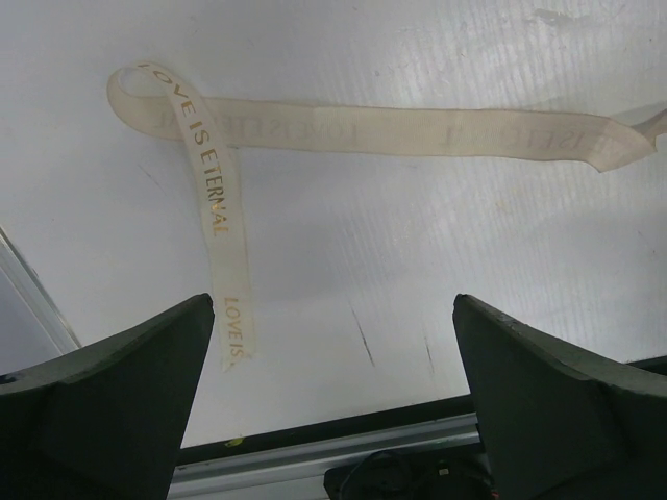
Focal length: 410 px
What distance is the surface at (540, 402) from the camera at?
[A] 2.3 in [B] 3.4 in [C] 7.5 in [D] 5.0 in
[B]
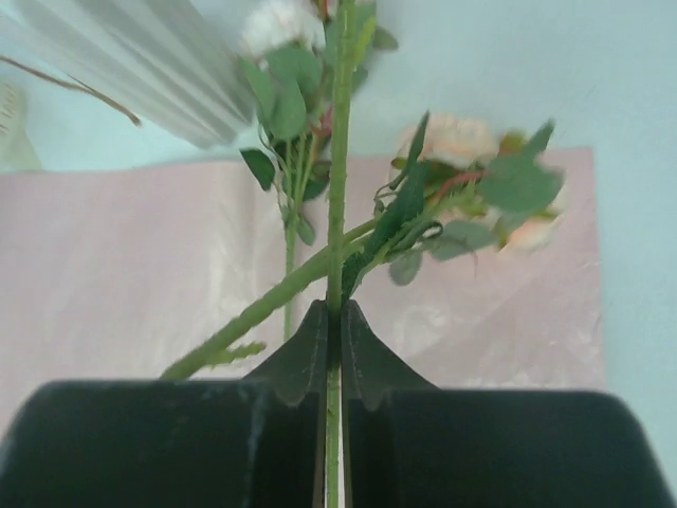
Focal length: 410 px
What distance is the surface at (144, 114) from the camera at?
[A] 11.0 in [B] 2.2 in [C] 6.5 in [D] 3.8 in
[A]
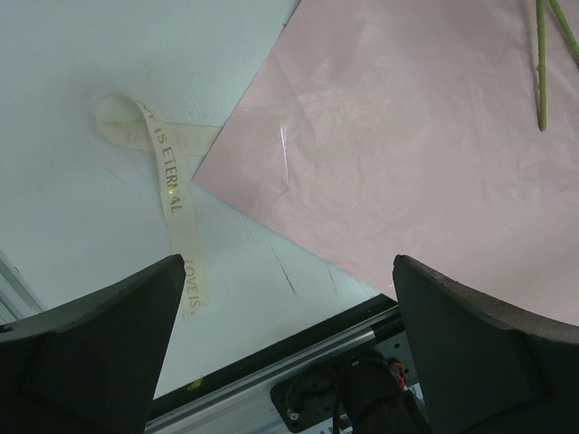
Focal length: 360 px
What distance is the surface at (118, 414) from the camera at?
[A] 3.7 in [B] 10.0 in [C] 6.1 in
[A]
